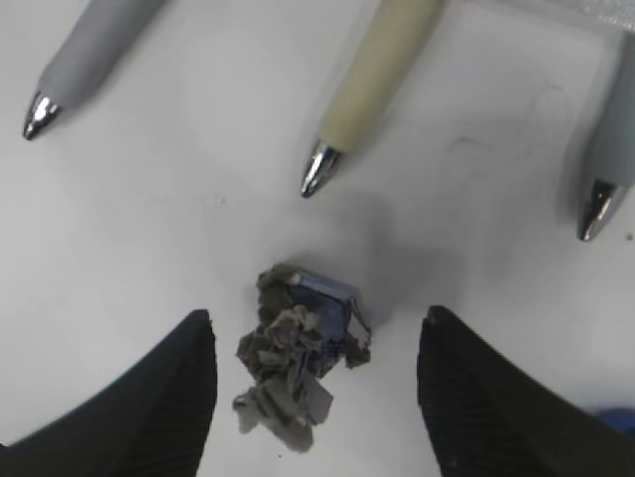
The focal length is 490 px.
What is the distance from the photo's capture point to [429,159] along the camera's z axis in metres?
0.124

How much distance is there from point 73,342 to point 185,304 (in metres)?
0.045

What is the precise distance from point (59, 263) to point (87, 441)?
0.331 feet

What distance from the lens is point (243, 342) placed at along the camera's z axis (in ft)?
0.442

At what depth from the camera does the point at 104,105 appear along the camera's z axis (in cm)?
13.0

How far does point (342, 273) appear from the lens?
0.461 feet

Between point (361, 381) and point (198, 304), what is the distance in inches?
2.24

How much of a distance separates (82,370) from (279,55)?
0.421ft

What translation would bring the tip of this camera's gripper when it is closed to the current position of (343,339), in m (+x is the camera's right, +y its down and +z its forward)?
(0.008, 0.007, 0.013)

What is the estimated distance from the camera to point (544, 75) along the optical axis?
112 mm

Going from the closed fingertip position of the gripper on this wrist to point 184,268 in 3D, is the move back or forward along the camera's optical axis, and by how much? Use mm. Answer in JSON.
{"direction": "forward", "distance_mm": 26}

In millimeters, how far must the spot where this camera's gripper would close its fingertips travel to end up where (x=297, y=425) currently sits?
25

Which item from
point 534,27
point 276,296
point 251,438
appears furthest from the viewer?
point 251,438

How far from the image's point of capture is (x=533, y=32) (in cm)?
10.9

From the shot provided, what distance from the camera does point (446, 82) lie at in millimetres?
116

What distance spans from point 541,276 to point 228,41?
0.102 meters

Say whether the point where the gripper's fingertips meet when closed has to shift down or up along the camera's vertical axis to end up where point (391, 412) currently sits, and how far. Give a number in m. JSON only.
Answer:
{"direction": "down", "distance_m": 0.037}

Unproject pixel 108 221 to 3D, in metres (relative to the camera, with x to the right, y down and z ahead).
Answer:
(-0.062, 0.000, 0.144)

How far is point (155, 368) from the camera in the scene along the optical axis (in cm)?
8.8

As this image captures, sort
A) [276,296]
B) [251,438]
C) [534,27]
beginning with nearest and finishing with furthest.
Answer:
[534,27] < [276,296] < [251,438]

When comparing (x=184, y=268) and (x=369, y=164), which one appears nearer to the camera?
(x=369, y=164)

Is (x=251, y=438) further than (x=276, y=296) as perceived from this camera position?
Yes

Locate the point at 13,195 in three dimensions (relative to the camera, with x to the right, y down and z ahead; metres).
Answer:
(-0.091, -0.007, 0.145)

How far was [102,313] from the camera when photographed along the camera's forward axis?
0.521ft

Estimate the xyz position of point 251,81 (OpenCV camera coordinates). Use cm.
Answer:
(-1.7, -3.4, 12.2)

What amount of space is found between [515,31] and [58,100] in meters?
0.110
